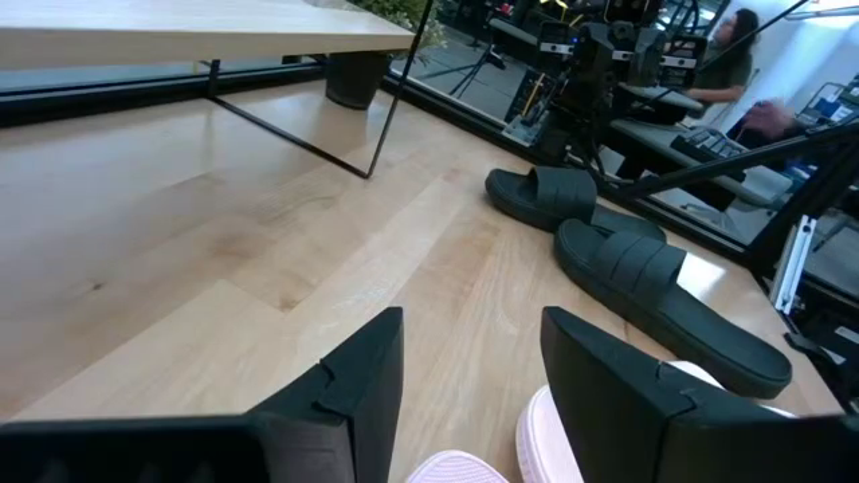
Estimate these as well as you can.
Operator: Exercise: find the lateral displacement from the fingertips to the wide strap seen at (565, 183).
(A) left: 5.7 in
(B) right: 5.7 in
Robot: B
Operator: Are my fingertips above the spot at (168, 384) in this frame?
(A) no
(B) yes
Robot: B
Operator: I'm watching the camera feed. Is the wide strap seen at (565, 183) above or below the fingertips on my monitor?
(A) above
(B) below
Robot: A
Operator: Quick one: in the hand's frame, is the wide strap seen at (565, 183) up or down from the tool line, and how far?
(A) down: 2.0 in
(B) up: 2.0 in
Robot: A
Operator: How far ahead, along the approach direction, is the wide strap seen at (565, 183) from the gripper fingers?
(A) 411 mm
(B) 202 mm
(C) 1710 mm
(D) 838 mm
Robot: A
